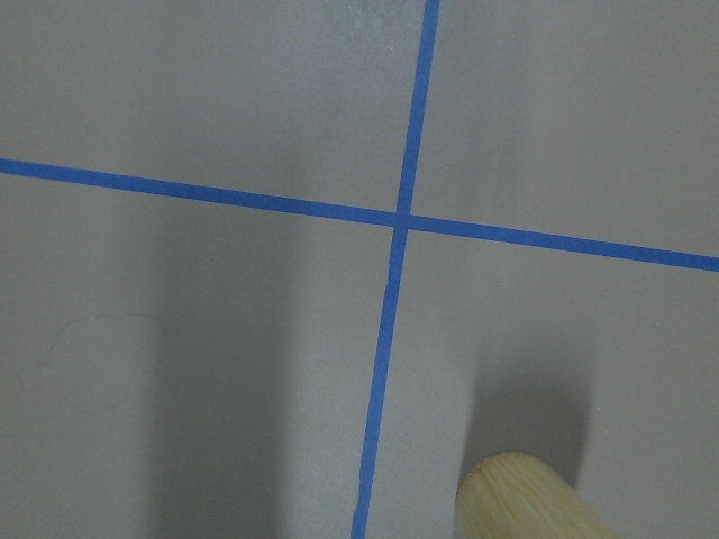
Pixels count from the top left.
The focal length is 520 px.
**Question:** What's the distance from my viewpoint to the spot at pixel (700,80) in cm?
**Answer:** In camera coordinates, the spot at pixel (700,80) has a depth of 36.4 cm.

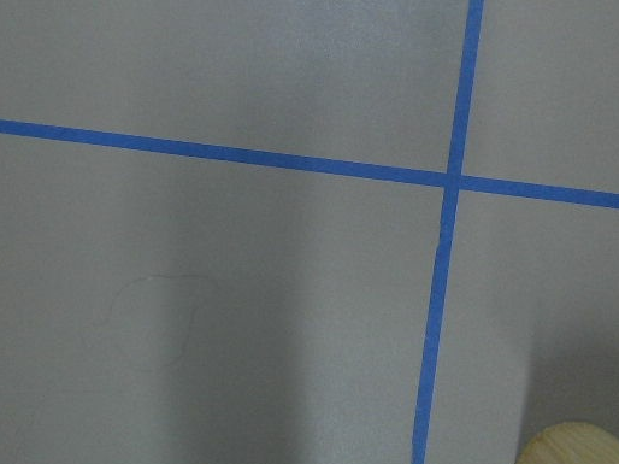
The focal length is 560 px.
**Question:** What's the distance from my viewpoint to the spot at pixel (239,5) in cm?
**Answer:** In camera coordinates, the spot at pixel (239,5) has a depth of 39.1 cm.

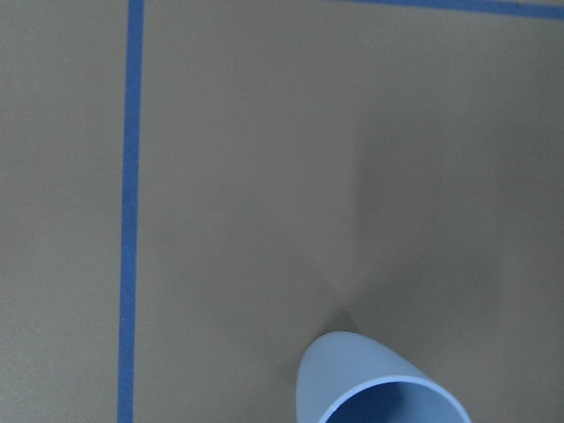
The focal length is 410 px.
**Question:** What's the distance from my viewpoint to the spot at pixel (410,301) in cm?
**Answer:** In camera coordinates, the spot at pixel (410,301) has a depth of 28.8 cm.

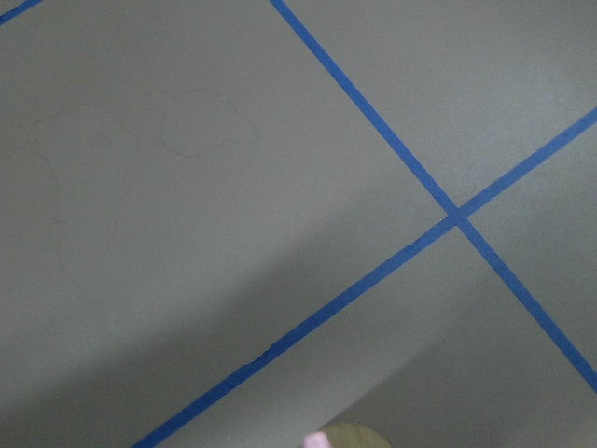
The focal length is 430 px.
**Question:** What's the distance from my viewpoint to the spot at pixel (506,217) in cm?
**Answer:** In camera coordinates, the spot at pixel (506,217) has a depth of 34.7 cm.

